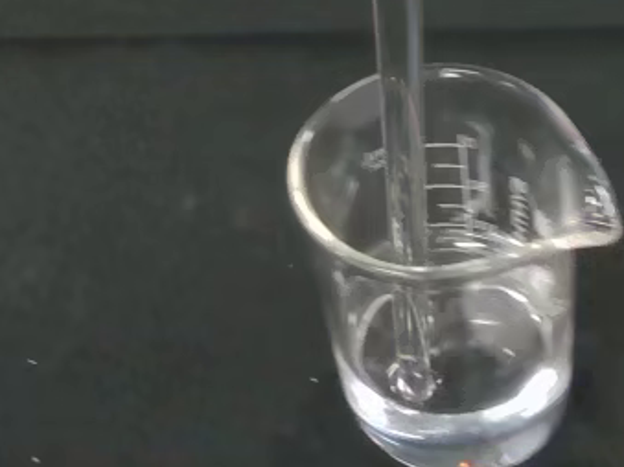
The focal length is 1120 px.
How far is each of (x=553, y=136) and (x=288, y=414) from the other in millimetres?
120

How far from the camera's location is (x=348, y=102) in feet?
0.935

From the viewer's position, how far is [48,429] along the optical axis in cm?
34.7

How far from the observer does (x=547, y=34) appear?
16.88 inches

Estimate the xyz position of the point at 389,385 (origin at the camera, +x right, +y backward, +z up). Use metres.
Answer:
(0.019, -0.291, -0.039)

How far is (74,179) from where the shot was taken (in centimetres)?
41.4

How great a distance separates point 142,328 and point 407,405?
108 millimetres

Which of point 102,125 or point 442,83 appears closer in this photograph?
point 442,83

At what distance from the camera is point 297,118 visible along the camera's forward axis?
418 millimetres

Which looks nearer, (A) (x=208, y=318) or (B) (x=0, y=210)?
(A) (x=208, y=318)

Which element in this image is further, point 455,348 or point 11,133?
point 11,133

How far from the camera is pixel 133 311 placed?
37.1 cm

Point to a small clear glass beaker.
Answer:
[450,273]

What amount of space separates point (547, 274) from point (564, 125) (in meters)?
0.036

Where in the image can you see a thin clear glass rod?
(400, 91)

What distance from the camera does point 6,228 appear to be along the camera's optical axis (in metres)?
0.403

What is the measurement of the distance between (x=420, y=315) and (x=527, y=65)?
0.183 metres

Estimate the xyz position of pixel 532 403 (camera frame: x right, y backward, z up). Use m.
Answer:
(0.057, -0.300, -0.044)

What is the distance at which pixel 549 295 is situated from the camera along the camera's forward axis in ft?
0.924
